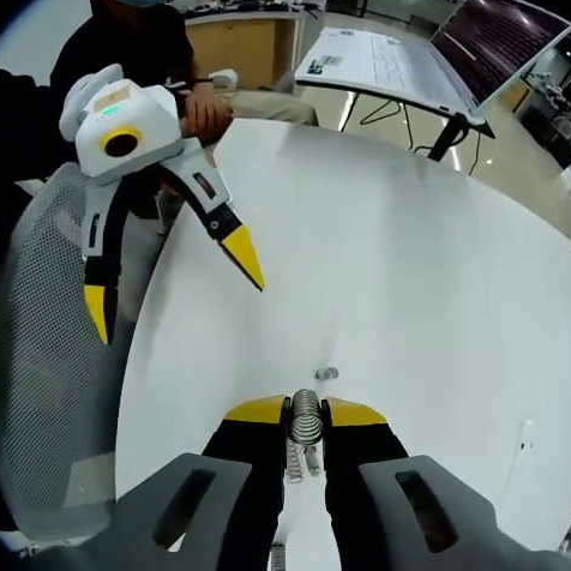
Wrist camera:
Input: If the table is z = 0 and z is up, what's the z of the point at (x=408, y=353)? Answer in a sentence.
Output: It's 0 centimeters up.
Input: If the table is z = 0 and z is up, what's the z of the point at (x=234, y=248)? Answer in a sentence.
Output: Its height is 11 centimeters.
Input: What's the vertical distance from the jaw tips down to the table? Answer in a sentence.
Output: The tips are 13 centimeters up.
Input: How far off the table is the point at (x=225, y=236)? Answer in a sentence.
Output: It's 12 centimeters up.
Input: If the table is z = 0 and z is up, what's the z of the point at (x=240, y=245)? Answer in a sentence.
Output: Its height is 11 centimeters.
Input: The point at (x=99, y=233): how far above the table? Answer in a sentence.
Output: It's 14 centimeters up.
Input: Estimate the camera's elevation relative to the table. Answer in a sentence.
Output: It's 27 centimeters up.
